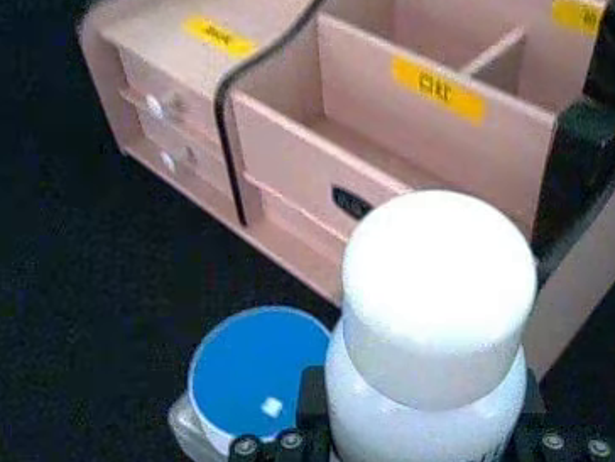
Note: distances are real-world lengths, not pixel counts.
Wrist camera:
From the spot at pixel (85, 281) to the spot at pixel (592, 456) it is 27.8 cm.
The range from the camera to the spot at pixel (578, 259) is 23.1 cm.
Between the spot at pixel (600, 158) and the spot at pixel (85, 281), the one that comes first in depth is the spot at pixel (600, 158).
The z-distance from the camera to the spot at pixel (592, 456) is 13.1 cm.
